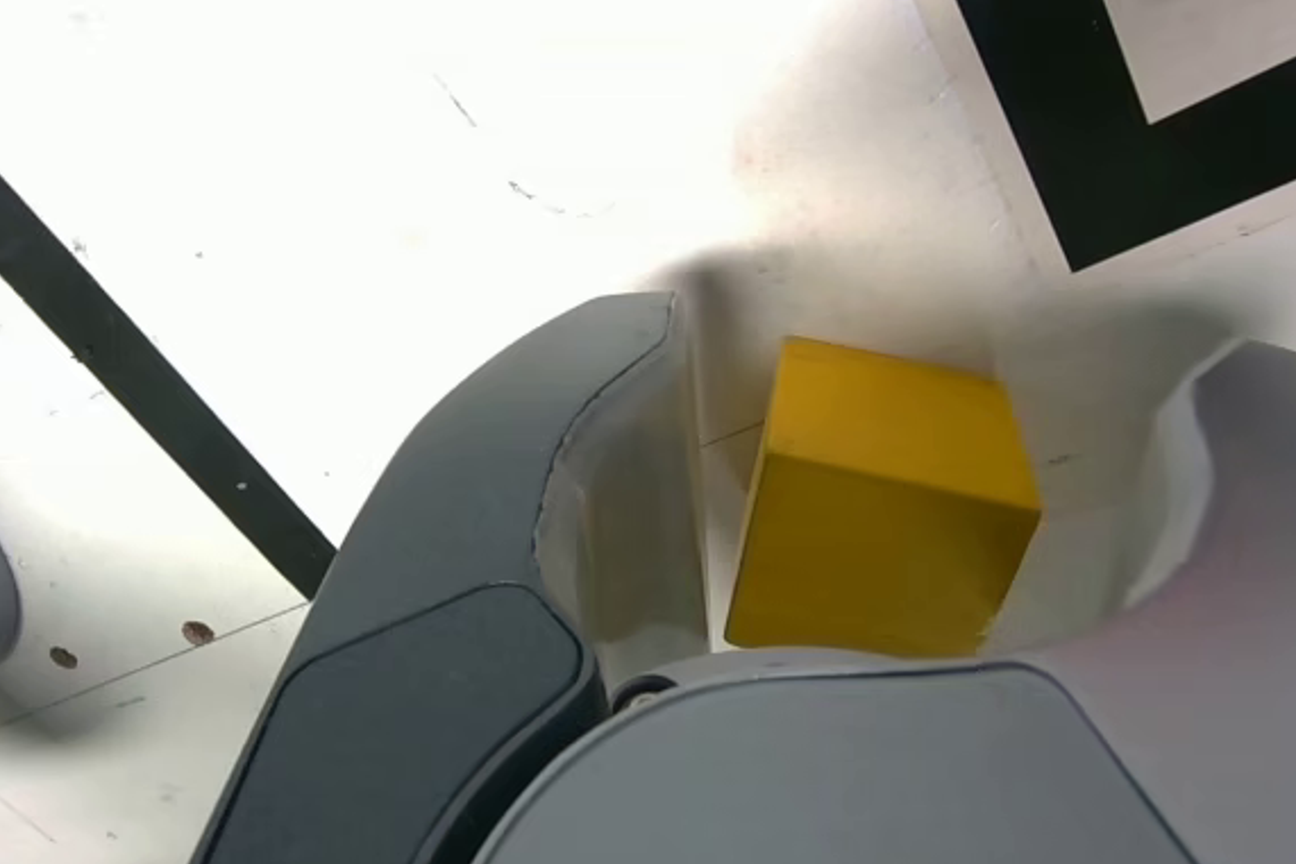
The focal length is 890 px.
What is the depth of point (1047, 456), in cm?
16.5
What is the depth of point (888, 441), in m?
0.133
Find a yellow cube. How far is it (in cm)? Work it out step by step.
Pixel: (890, 495)
Opposite edges: (749, 488), (1031, 536)
Size in pixels = √((1031 − 749)² + (536 − 488)²) = 286 px
True size ≈ 4.0 cm
Depth = focal length × true size ÷ size in pixels = 890 × 4.0 ÷ 286 = 12.4 cm
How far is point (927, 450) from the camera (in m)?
0.132
